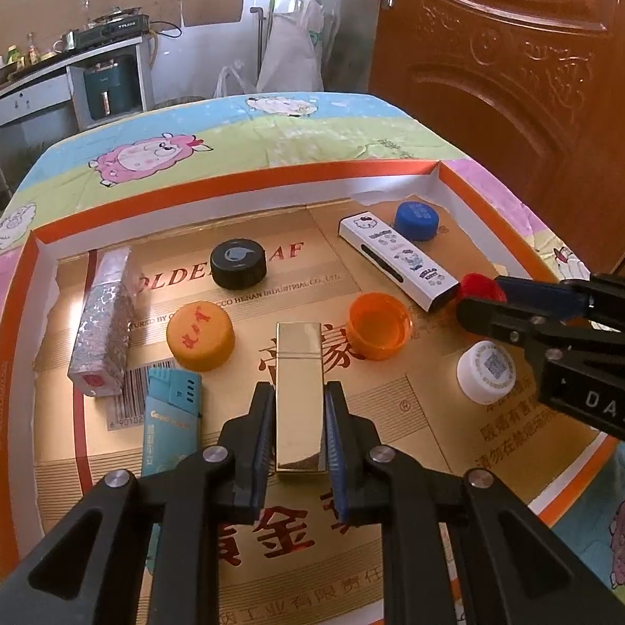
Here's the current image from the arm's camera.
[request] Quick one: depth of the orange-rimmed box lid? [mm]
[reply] Approximately 182 millimetres.
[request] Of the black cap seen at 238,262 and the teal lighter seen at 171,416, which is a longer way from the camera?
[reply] That's the black cap.
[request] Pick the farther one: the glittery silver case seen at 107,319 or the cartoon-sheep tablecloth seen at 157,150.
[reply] The cartoon-sheep tablecloth is deeper.
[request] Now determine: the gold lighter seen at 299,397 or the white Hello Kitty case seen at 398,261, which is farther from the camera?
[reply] The white Hello Kitty case is the more distant one.
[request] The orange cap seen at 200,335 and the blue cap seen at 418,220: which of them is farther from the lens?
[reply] The blue cap lies farther out.
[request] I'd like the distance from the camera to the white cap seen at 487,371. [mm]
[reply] Looks like 128 millimetres.
